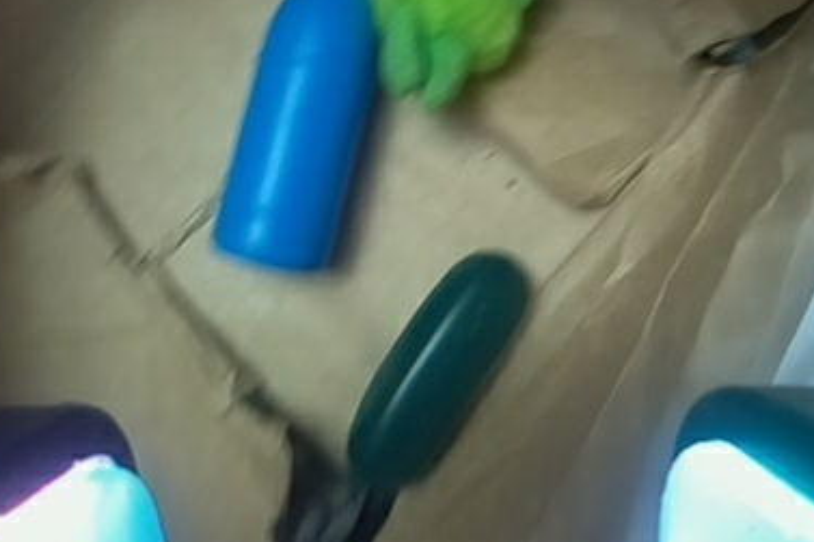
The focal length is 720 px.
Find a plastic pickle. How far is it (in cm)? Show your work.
Pixel: (439, 368)
Endpoints: (364, 488), (508, 258)
Span in the image = sqrt((508 - 364)**2 + (488 - 258)**2) = 271 px
Actual span ~ 7.6 cm
Depth = focal length * actual span / span in the image = 720 * 7.6 / 271 = 20.2 cm
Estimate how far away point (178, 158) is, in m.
0.22
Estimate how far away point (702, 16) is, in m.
0.18
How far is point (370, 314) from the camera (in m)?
0.21
